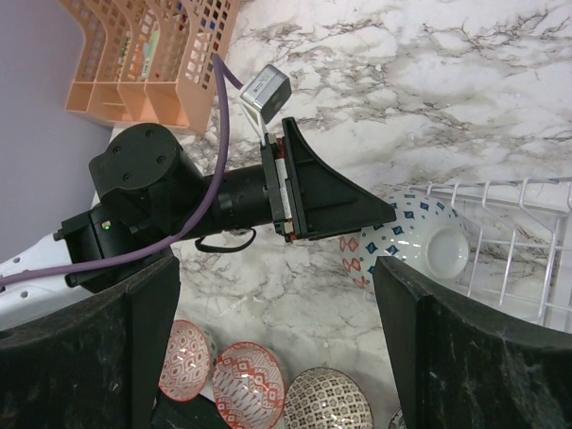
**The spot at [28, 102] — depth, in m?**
approx. 0.732 m

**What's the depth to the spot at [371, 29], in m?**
approx. 0.562 m

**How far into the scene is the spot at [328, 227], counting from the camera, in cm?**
approx. 30.9 cm

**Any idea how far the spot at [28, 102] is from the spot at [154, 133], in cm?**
approx. 63.2 cm

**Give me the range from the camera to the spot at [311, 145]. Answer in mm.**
approx. 576 mm

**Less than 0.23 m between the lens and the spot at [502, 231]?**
nope

